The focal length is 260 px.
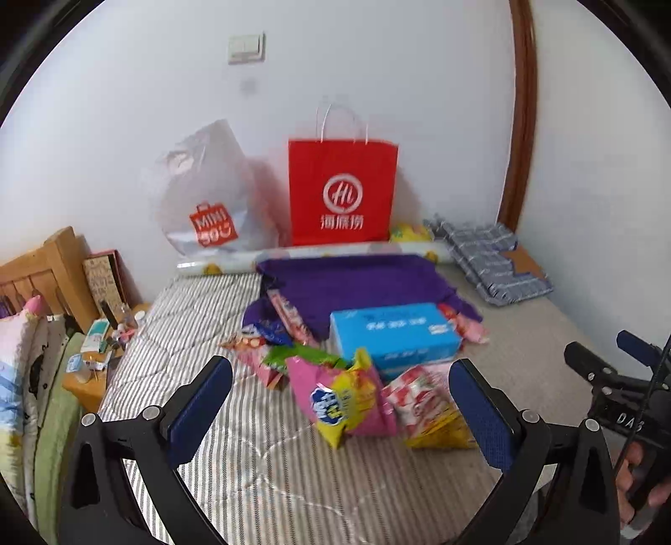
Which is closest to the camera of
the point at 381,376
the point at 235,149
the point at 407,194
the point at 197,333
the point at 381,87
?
the point at 381,376

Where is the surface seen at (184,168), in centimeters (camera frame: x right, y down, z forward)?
(-28.7, -21.4, 37.3)

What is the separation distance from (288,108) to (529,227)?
0.77 metres

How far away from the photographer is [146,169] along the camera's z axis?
14.70 inches

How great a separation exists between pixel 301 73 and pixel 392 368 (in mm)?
626

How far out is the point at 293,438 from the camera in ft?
0.77

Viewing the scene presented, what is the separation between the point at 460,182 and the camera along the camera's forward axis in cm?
66.3

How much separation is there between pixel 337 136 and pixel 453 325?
0.49 metres

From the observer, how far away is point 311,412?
224mm

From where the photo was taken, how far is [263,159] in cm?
54.8

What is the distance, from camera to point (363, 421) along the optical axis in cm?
21.6

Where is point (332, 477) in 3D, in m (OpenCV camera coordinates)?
(-0.008, 0.185, 0.198)

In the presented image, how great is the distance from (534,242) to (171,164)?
0.96m

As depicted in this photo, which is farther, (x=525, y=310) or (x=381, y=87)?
(x=381, y=87)

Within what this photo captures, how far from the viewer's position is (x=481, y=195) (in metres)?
0.70

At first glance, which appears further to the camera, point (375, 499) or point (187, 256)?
point (187, 256)

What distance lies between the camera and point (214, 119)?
462 mm
